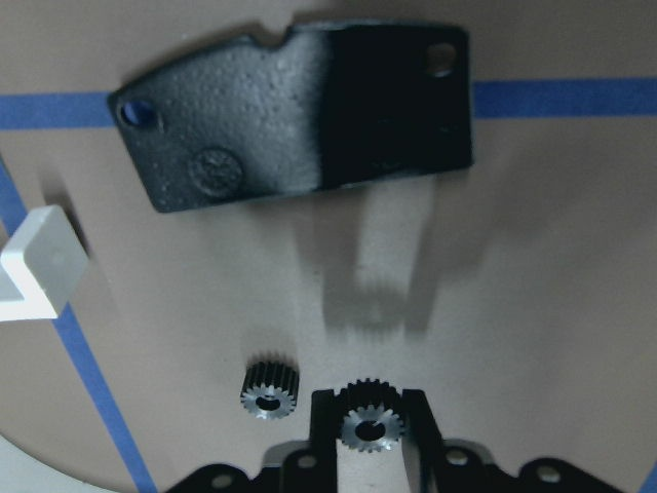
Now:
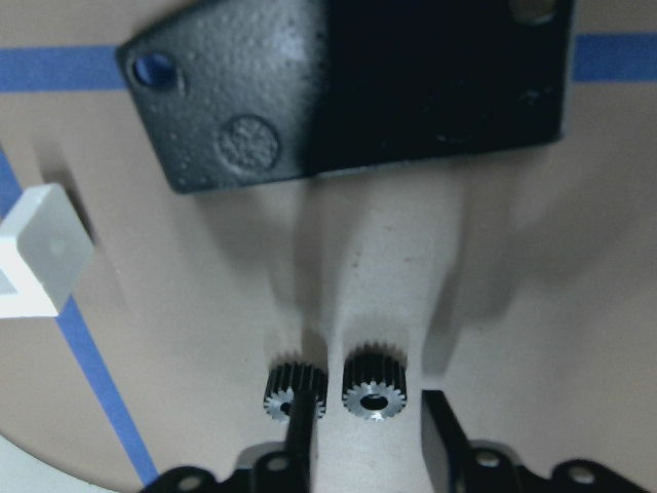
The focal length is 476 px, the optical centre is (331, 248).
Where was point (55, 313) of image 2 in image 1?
[55, 316]
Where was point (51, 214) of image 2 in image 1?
[52, 231]
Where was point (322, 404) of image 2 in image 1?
[293, 398]
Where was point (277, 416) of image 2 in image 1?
[253, 410]
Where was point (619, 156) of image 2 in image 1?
[529, 177]
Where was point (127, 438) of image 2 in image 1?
[119, 436]
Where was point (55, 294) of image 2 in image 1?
[55, 300]
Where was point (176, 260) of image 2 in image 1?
[160, 270]
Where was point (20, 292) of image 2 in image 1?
[25, 298]
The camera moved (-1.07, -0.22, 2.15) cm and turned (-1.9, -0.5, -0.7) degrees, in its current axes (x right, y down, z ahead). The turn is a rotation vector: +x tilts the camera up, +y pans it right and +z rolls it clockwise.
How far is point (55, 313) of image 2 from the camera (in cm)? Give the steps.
Match in image 1: (55, 316)
Lens distortion: small
With the camera's turn undone = (55, 316) rotated by (1.9, 0.5, 0.7) degrees = (61, 296)
Shift in y = 296 - 313 = -17 px
Pixels from centre = 296 - 248 = 48 px
Depth = (focal length · move down - pixels from centre · move ahead) / shift = (476 · (-0.22) - 48 · 2.15) / (-17) = (-104.72 - 103.2) / (-17) = -207.92 / (-17) = 12.2 cm
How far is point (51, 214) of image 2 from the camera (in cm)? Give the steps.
Match in image 1: (52, 231)
Lens distortion: small
With the camera's turn undone = (52, 231) rotated by (1.9, 0.5, 0.7) degrees = (57, 212)
Shift in x = 57 - 51 = 6 px, too small to triangulate
Depth ≈ 11.9 cm
